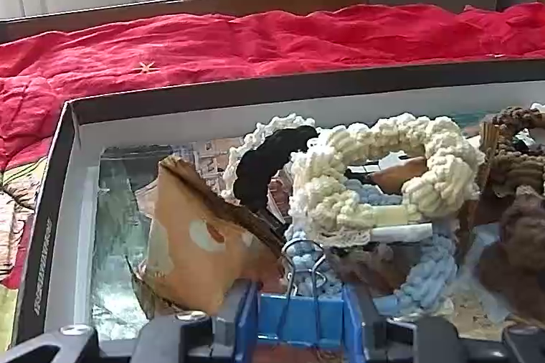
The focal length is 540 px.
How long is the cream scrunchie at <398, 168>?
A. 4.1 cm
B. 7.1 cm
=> B
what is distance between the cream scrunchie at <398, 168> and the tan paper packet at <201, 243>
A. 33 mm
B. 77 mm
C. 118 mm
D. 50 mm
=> B
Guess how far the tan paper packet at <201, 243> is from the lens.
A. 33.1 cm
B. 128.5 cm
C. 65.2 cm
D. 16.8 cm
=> D
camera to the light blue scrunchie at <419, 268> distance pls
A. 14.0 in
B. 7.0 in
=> B
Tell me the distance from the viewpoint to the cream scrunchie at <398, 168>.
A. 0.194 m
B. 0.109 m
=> A
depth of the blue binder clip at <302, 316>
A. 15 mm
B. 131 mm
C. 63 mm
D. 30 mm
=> B
